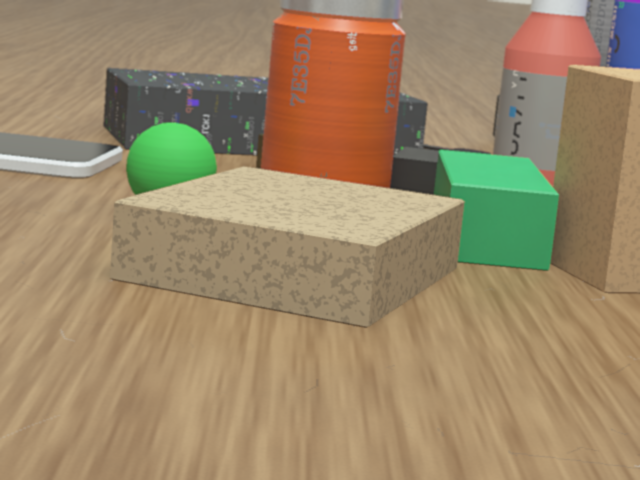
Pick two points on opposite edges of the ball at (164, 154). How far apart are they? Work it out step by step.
True size: about 3.7 cm
Endpoints: (126, 165), (208, 143)
Size in the image = sqrt((208 - 126)^2 + (165 - 143)^2) = 85 px
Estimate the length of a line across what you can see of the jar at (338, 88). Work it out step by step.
True size: about 6.1 cm
Endpoints: (268, 81), (398, 94)
Size in the image = sqrt((398 - 268)^2 + (94 - 81)^2) = 131 px
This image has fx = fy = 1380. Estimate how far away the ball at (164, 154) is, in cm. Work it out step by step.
Depth = focal length * true size / size in the image = 1380 * 3.7 / 85 = 60.1 cm
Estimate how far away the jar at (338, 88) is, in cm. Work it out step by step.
Depth = focal length * true size / size in the image = 1380 * 6.1 / 131 = 64.3 cm
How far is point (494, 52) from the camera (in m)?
1.99
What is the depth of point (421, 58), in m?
1.73
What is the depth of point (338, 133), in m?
0.63
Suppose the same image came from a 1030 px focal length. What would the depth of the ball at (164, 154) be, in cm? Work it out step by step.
Depth = focal length * true size / size in the image = 1030 * 3.7 / 85 = 44.8 cm
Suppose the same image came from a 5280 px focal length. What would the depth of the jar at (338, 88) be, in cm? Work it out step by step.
Depth = focal length * true size / size in the image = 5280 * 6.1 / 131 = 245.9 cm
